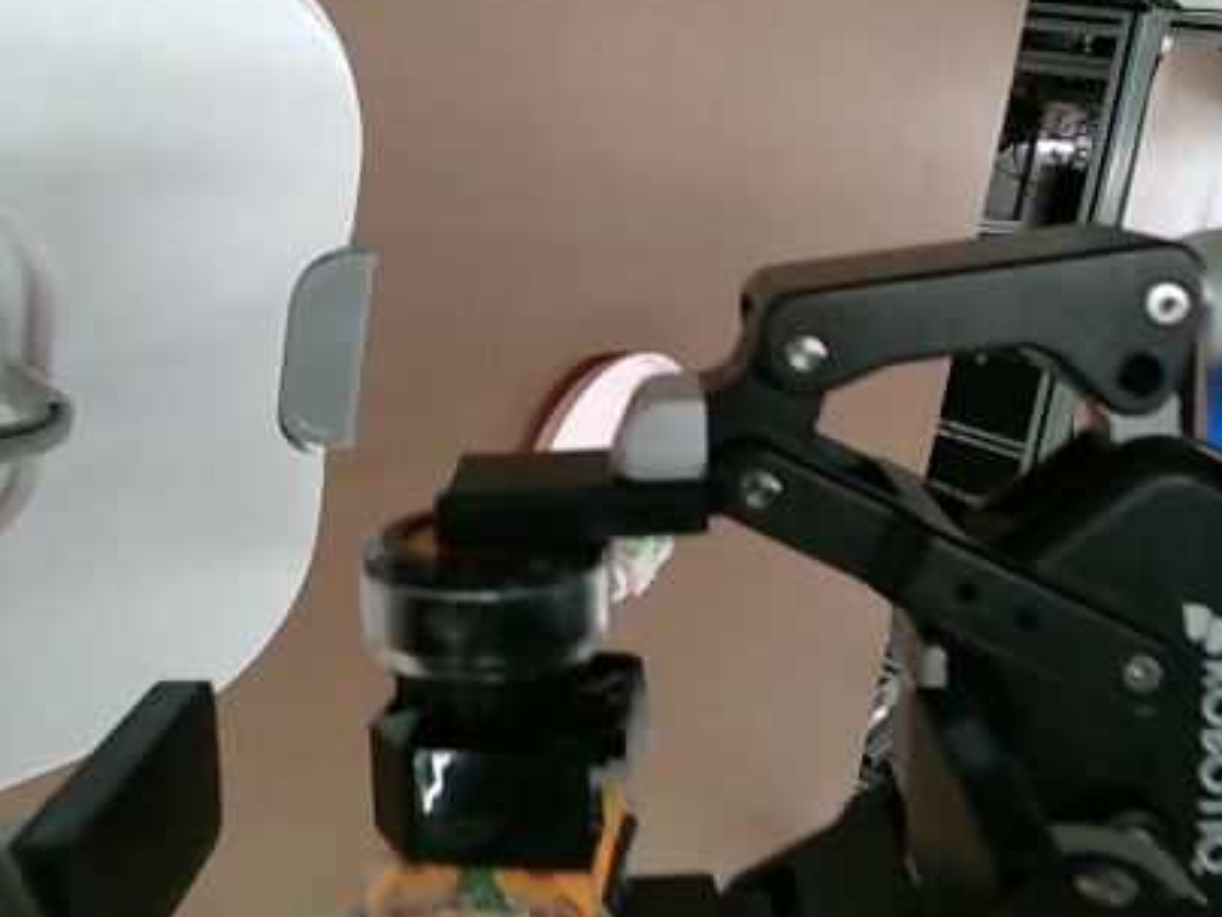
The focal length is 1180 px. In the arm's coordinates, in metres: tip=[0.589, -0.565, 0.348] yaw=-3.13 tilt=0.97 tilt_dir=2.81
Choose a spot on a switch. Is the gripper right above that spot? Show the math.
Switch: at (506, 733)
Going straight down, the gripper lands at: (536, 736)
Gap right in the image ≈ -0.001 m
Gap up in the image ≈ -0.001 m
Image right, in the arm's axes = (cos(yaw), sin(yaw)) = (cos(-3.13), sin(-3.13)) = (-1.000, -0.012)
Image up, in the arm's axes = (-sin(yaw), cos(yaw)) = (0.012, -1.000)
Move = gap right × image right + gap up × image up = -0.001 × (-1.000, -0.012) + (-0.001) × (0.012, -1.000) = (0.001, 0.001) m
New position = tip + move = (0.589, -0.565) + (0.001, 0.001) = (0.590, -0.564) m
Distance to move = √(0.001² + 0.001²) = 0.001 m
Lined up (within 0.02 m)? 0.001 < 0.02, so yes
